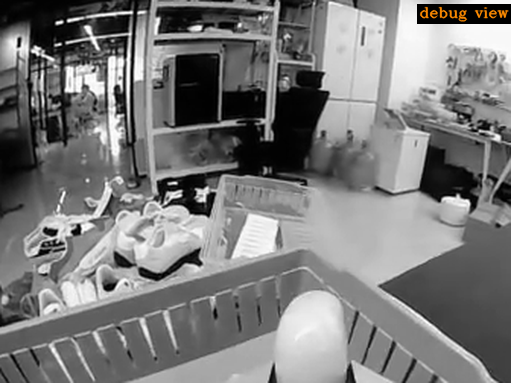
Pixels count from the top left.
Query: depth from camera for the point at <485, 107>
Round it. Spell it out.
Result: Two hundred seventy-five centimetres
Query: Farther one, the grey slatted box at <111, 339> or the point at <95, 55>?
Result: The point at <95, 55>
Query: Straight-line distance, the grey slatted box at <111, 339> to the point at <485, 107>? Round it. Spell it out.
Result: Three hundred seventy-five centimetres
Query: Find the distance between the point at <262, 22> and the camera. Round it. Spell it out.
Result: Two hundred ninety centimetres
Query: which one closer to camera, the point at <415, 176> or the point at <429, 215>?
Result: The point at <429, 215>
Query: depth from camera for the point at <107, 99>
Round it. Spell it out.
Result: Four hundred forty-three centimetres
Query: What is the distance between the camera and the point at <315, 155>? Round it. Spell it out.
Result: Three hundred twenty-one centimetres
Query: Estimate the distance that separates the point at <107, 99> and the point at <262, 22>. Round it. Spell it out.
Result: Two hundred seventy-seven centimetres
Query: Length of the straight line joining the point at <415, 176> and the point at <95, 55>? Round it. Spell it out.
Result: Four hundred sixty-five centimetres
